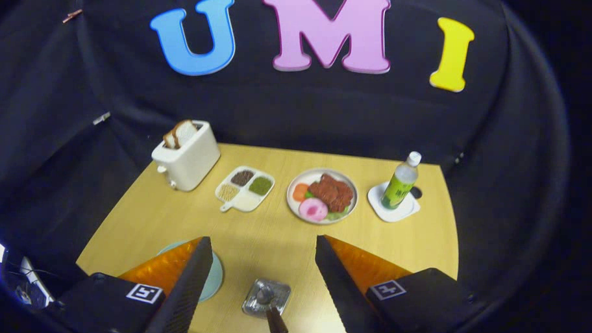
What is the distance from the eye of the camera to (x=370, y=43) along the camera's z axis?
460 millimetres

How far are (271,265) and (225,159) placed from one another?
0.484 meters

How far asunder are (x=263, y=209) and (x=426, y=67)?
68.0 cm

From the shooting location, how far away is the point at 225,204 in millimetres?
573

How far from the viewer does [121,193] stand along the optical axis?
3.012 feet

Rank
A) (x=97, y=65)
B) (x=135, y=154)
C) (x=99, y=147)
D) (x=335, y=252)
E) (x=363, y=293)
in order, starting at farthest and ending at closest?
(x=135, y=154) > (x=99, y=147) > (x=97, y=65) > (x=335, y=252) > (x=363, y=293)

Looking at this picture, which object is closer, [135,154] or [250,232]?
[250,232]

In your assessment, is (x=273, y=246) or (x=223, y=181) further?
(x=223, y=181)

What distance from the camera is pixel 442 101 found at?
21.47 inches

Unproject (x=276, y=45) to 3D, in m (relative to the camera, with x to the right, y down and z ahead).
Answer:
(-0.043, -0.390, 0.509)

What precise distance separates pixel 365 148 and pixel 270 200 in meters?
0.404

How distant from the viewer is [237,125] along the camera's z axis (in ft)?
2.530

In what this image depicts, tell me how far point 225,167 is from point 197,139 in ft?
0.546

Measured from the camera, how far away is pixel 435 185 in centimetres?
60.2

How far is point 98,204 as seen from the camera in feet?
2.550

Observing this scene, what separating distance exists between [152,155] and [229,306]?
541 mm

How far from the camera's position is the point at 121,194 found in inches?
36.23

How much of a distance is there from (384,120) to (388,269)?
0.641 metres

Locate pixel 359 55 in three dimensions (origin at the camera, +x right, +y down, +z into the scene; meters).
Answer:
(0.189, -0.344, 0.494)

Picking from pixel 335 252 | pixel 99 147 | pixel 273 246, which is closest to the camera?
pixel 335 252

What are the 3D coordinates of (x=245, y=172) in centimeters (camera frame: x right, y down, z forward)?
(-16.6, 2.3, 68.3)

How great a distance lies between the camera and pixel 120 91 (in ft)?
2.294

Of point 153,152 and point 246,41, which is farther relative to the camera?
point 153,152
